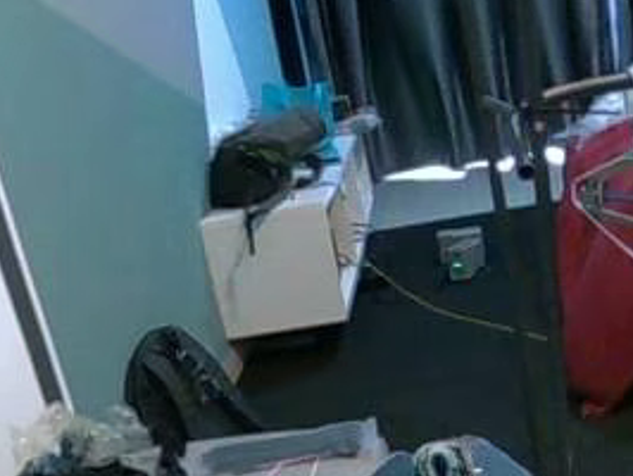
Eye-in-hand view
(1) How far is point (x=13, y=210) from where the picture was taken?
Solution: 1430 mm.
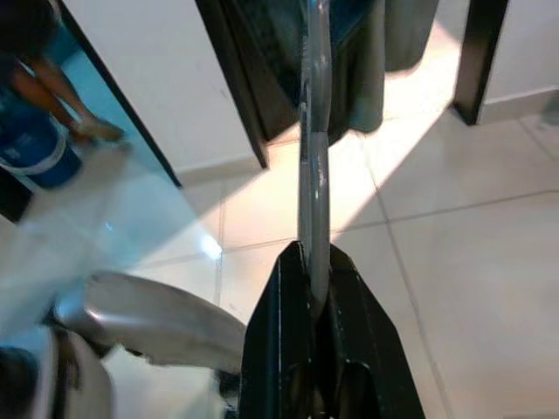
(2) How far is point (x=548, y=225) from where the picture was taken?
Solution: 876 mm.
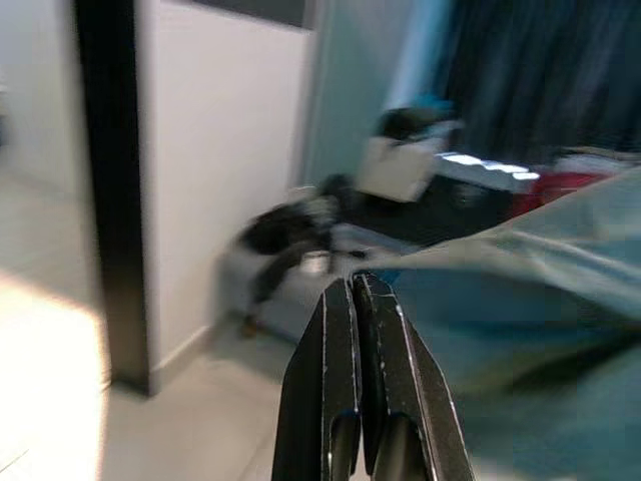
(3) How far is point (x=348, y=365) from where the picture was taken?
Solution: 74 mm.
